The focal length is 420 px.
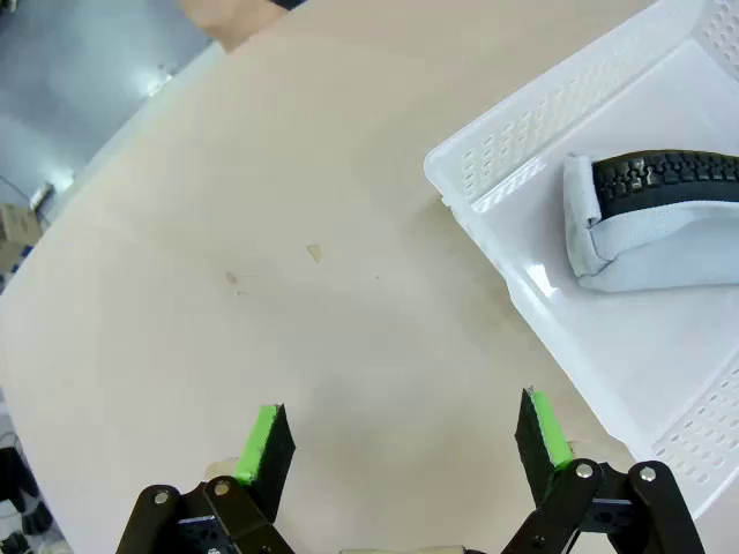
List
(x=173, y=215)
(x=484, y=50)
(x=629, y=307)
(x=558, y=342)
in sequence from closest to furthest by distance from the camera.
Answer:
(x=558, y=342), (x=629, y=307), (x=484, y=50), (x=173, y=215)

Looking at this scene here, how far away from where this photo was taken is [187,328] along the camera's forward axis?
27.0cm

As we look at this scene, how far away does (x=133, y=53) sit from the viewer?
3.451ft

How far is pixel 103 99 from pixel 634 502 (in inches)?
61.99

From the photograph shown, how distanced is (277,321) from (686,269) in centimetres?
25.6

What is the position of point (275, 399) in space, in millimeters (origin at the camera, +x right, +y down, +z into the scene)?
(-59, 74, 253)

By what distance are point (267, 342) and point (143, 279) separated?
114 mm

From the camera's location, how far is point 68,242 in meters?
0.304

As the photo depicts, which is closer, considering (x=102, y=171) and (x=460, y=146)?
(x=460, y=146)

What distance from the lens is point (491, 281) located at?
0.781 feet

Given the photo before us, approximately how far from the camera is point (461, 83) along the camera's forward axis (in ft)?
0.841

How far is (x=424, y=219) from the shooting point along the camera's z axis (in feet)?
0.819

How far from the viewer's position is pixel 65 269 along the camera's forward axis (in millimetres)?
302

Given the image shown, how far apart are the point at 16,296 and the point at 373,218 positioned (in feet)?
1.208

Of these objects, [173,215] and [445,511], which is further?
[173,215]

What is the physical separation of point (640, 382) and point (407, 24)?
292mm

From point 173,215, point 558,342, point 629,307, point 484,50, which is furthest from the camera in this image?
point 173,215

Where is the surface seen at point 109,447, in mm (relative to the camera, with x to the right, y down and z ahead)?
(-210, 132, 273)

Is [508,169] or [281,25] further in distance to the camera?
[281,25]

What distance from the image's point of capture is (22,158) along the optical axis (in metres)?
1.045

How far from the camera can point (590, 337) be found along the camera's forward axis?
0.220m

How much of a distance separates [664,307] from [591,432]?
3.49 inches

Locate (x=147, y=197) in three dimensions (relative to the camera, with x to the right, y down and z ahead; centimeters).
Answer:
(-17.4, -6.7, 29.1)
